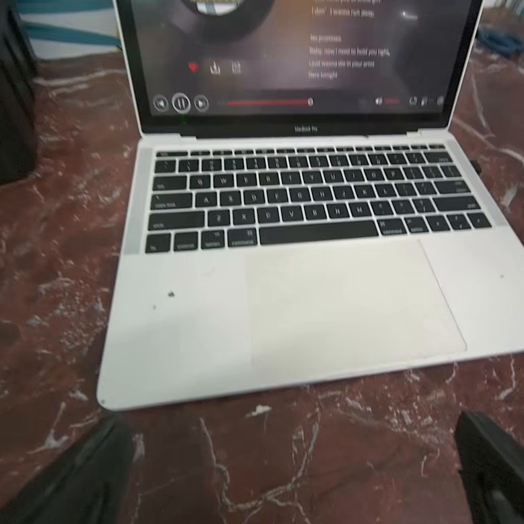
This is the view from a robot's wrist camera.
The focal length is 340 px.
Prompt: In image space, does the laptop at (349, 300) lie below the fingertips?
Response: no

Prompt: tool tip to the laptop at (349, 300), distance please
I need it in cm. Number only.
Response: 14.5

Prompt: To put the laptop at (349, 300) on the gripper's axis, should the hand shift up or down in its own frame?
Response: down

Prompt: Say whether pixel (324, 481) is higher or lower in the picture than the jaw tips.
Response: lower

